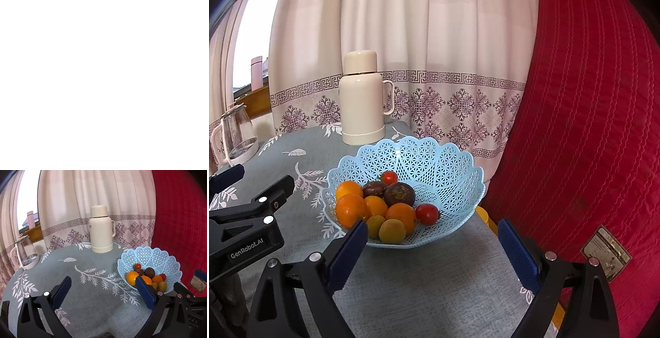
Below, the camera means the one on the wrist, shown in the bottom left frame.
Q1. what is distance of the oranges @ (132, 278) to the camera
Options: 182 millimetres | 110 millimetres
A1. 182 millimetres

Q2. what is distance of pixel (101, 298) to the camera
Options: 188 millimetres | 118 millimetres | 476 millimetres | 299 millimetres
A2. 188 millimetres

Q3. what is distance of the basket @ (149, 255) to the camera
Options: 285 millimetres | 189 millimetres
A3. 285 millimetres

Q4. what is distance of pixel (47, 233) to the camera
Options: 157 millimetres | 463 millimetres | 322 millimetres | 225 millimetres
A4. 463 millimetres

